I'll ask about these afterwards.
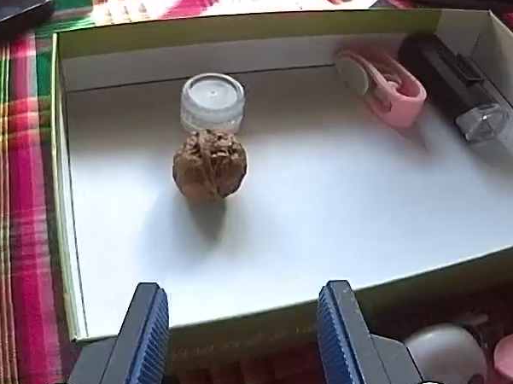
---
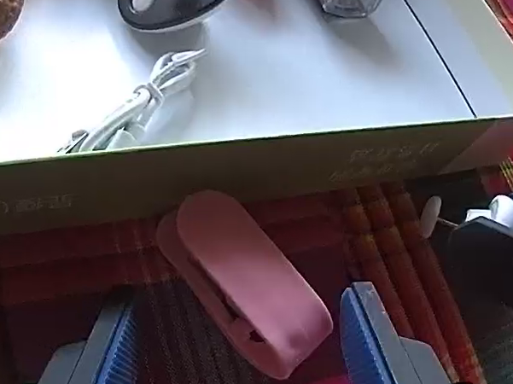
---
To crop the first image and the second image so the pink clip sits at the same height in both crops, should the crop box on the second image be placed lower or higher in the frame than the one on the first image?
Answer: Lower.
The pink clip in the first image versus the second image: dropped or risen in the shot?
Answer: Risen.
